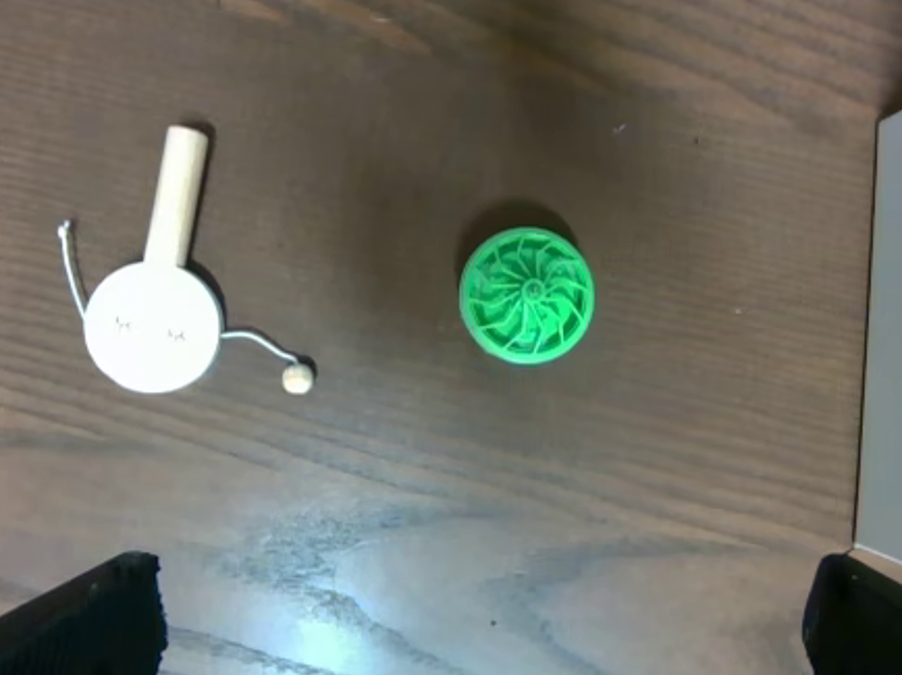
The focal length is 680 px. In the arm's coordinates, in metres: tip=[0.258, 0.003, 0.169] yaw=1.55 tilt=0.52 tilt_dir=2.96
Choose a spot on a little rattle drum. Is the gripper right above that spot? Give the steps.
Little rattle drum: at (152, 322)
Where the gripper would land: (429, 461)
Gap right in the picture ~ -0.108 m
Gap up in the picture ~ 0.053 m
Picture right, in the arm's axes = (cos(yaw), sin(yaw)) = (cos(1.55), sin(1.55)) = (0.021, 1.000)
Picture up, in the arm's axes = (-sin(yaw), cos(yaw)) = (-1.000, 0.021)
Move = gap right * picture right + gap up * picture up = -0.108 * (0.021, 1.000) + 0.053 * (-1.000, 0.021) = (-0.055, -0.107) m
Target = tip + move = (0.258, 0.003) + (-0.055, -0.107) = (0.203, -0.104) m
Length of the move = sqrt((-0.055)**2 + (-0.107)**2) = 0.120 m
Lined up (within 0.02 m)? 0.120 >= 0.02, so no
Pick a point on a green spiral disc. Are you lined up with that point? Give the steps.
Green spiral disc: at (528, 295)
Where the gripper would land: (429, 461)
Gap right in the picture ~ 0.035 m
Gap up in the picture ~ 0.064 m
Picture right, in the arm's axes = (cos(yaw), sin(yaw)) = (cos(1.55), sin(1.55)) = (0.021, 1.000)
Picture up, in the arm's axes = (-sin(yaw), cos(yaw)) = (-1.000, 0.021)
Move = gap right * picture right + gap up * picture up = 0.035 * (0.021, 1.000) + 0.064 * (-1.000, 0.021) = (-0.063, 0.036) m
Target = tip + move = (0.258, 0.003) + (-0.063, 0.036) = (0.195, 0.039) m
Length of the move = sqrt((-0.063)**2 + 0.036**2) = 0.073 m
Lined up (within 0.02 m)? 0.073 >= 0.02, so no
